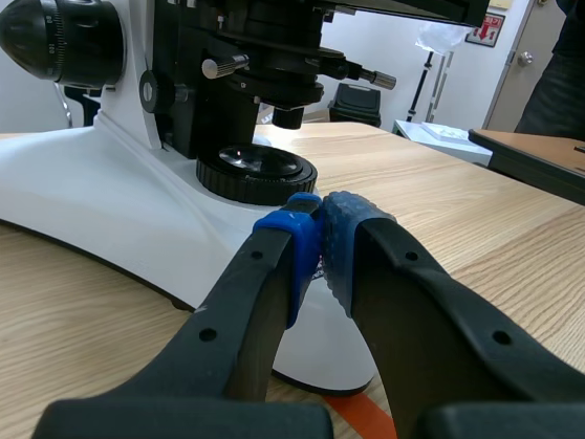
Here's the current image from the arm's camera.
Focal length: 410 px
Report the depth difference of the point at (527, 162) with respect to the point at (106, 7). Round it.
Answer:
Just about 0.60 m.
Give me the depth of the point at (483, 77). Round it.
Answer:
Its depth is about 2.61 m.
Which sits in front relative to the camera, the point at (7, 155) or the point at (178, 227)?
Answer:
The point at (178, 227) is closer to the camera.
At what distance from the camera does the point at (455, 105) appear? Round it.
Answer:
2.61 m from the camera.
